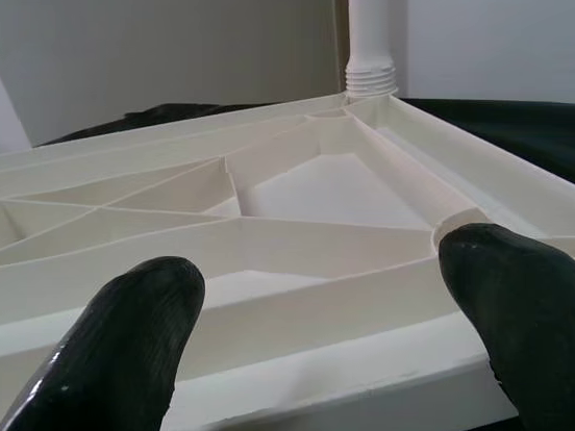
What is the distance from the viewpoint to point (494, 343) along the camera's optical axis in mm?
83

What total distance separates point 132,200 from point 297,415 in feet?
0.622

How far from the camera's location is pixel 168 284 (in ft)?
0.272

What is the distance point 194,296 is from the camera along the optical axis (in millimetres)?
96

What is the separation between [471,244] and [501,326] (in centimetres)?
1.8

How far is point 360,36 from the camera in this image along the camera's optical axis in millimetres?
382

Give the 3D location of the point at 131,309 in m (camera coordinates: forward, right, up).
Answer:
(0.071, -0.026, -0.016)

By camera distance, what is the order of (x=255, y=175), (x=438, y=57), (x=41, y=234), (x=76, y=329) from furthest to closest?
1. (x=438, y=57)
2. (x=255, y=175)
3. (x=41, y=234)
4. (x=76, y=329)

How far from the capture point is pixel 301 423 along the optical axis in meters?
0.109

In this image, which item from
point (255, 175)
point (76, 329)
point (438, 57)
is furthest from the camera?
point (438, 57)

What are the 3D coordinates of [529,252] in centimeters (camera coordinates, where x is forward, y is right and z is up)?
(7.5, 4.3, -0.7)

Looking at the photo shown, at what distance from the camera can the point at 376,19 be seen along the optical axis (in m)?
0.378

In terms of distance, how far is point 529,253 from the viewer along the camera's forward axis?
2.94 inches

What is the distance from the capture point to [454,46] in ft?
1.485

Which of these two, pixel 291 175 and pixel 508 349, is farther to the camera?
pixel 291 175

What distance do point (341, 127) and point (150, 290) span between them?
31.7 cm

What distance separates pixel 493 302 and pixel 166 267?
65 millimetres

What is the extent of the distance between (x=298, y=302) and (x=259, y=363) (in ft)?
0.092

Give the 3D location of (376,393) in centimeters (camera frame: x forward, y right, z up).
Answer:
(10.9, 2.3, -4.6)

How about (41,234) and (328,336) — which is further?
(41,234)

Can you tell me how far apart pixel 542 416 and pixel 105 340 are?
7.3 cm

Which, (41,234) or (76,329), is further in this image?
(41,234)

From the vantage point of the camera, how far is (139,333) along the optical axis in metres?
0.070
